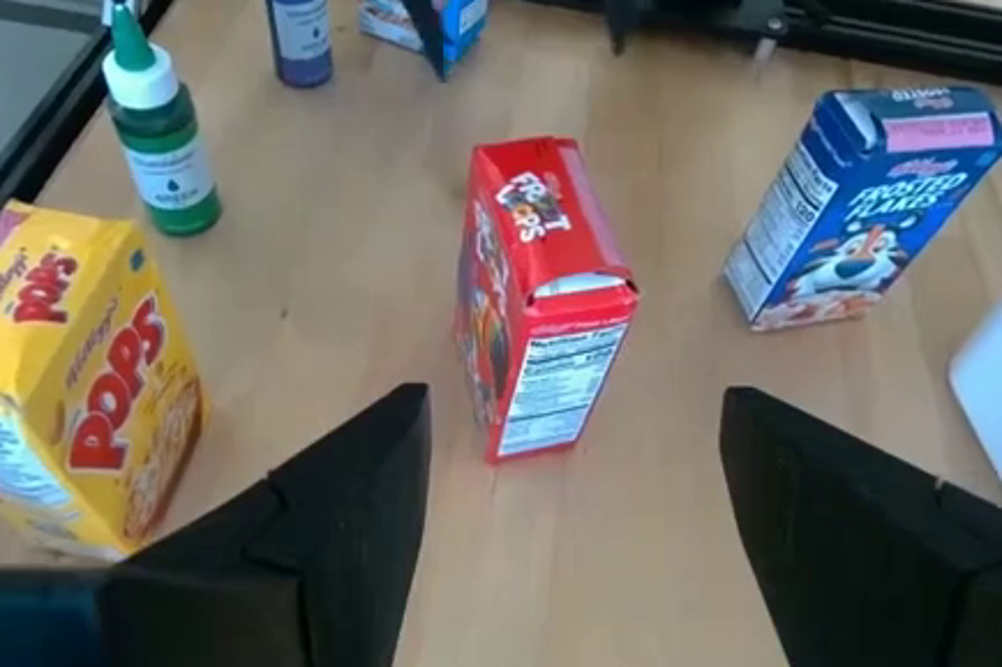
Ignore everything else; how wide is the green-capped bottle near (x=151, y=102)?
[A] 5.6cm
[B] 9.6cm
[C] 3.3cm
[C] 3.3cm

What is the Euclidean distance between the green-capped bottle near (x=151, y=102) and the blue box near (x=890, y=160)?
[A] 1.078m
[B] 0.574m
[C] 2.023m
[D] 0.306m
[D] 0.306m

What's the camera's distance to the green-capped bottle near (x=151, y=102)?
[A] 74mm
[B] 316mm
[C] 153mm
[B] 316mm

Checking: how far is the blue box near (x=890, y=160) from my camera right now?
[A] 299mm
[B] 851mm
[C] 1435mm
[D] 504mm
[A] 299mm

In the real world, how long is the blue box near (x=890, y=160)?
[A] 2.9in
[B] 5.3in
[B] 5.3in

